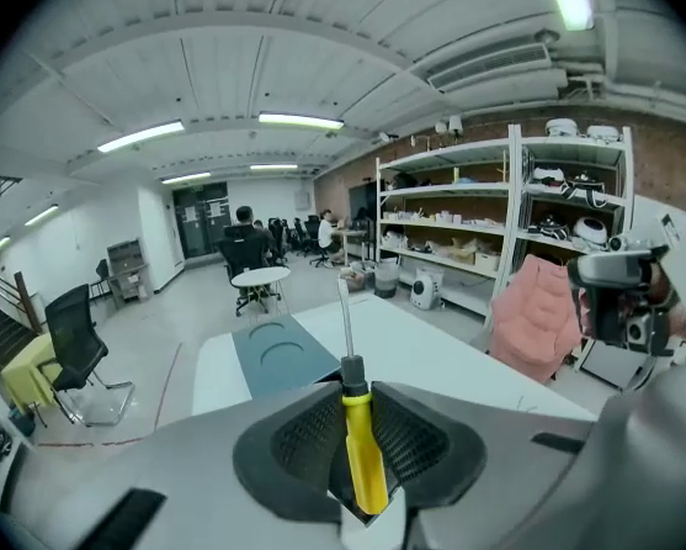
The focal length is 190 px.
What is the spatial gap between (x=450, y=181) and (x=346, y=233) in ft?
7.94

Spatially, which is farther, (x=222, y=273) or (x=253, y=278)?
(x=222, y=273)

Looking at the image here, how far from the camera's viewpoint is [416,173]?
2.82m

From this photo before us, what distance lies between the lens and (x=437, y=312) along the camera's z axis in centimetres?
214.1

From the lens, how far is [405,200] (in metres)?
3.23

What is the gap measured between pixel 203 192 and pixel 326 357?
7148 millimetres

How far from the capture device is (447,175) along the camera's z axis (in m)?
2.38

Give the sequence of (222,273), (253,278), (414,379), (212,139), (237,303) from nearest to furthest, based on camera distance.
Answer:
(414,379) < (253,278) < (237,303) < (212,139) < (222,273)

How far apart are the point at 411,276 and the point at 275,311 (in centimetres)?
216.2

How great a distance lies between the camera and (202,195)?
16.792ft

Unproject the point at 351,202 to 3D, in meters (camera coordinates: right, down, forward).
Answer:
(0.188, -1.671, 4.200)

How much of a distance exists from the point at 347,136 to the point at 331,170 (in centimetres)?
206.7

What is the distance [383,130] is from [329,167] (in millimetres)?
2336

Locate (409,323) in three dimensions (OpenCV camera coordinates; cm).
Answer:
(19.9, 14.5, 52.6)

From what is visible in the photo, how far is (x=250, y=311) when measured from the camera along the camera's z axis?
2.41 m

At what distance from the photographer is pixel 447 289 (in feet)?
7.74

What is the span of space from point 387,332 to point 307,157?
5.74m

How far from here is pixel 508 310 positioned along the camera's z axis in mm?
1043

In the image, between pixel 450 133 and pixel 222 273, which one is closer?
pixel 450 133

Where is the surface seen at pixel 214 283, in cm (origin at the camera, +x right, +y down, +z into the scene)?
(-278.8, 13.4, 366.2)

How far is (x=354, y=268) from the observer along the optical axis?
10.480 ft

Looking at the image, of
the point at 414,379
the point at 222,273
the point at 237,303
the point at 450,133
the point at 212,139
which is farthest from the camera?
the point at 222,273

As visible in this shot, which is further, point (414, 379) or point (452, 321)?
point (452, 321)
